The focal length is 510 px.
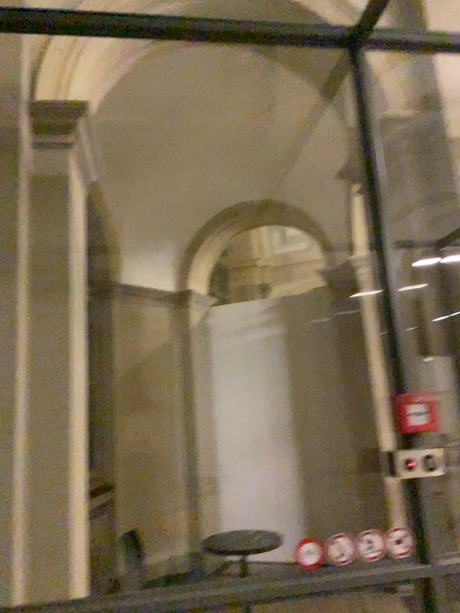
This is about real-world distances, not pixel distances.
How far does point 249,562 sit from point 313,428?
49cm

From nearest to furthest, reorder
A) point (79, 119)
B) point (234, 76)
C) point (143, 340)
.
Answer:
1. point (143, 340)
2. point (79, 119)
3. point (234, 76)

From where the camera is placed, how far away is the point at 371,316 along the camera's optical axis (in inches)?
73.6

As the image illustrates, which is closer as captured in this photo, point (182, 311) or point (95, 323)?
point (182, 311)

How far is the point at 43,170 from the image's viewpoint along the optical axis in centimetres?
238

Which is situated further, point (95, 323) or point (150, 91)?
point (150, 91)

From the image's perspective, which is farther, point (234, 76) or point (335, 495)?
point (234, 76)

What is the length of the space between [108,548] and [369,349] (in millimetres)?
1354

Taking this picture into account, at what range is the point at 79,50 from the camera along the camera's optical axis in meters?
2.57

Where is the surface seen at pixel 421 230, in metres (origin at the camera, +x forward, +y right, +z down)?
(2.71, 1.02, -0.37)

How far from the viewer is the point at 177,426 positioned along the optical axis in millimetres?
1727

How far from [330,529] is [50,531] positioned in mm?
1119

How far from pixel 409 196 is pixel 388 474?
1654 mm

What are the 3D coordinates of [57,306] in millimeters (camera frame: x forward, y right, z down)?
(2205, -742, 29)

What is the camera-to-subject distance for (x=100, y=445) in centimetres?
175

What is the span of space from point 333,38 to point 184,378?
155 centimetres

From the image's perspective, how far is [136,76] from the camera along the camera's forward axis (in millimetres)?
3865

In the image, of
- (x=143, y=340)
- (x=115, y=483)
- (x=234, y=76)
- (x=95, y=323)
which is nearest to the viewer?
(x=115, y=483)

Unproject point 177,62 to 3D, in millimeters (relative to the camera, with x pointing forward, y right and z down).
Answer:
(3768, -382, -1758)

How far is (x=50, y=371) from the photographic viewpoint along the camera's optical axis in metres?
2.17

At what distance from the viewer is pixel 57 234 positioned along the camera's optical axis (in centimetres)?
228

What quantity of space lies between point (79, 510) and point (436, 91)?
271 cm

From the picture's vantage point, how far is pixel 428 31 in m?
2.20
